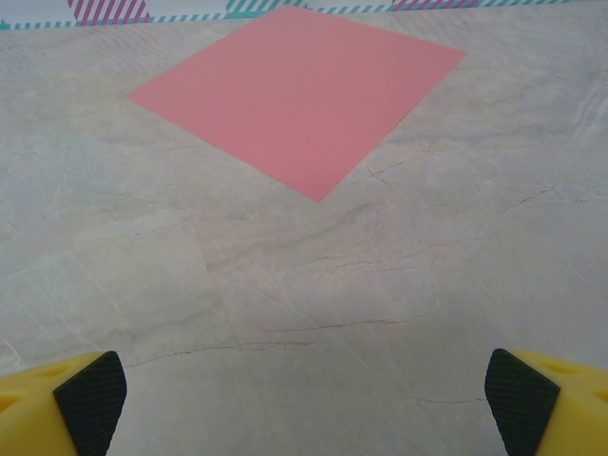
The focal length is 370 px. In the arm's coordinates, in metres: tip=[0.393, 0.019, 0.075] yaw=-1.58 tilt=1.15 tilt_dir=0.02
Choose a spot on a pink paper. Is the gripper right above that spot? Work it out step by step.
Pink paper: pixel (302, 89)
Where the gripper would land: (316, 426)
Offset right in the image ≈ -0.003 m
Offset up in the image ≈ 0.228 m
Image right, in the arm's axes = (cos(yaw), sin(yaw)) = (cos(-1.58), sin(-1.58)) = (-0.009, -1.000)
Image up, in the arm's axes = (-sin(yaw), cos(yaw)) = (1.000, -0.009)
Move = offset right × image right + offset up × image up = -0.003 × (-0.009, -1.000) + 0.228 × (1.000, -0.009) = (0.228, 0.001) m
Target = tip + move = (0.393, 0.019) + (0.228, 0.001) = (0.621, 0.020) m
Length of the move = √(0.228² + 0.001²) = 0.228 m
Lined up (within 0.02 m)? 0.228 ≥ 0.02, so no
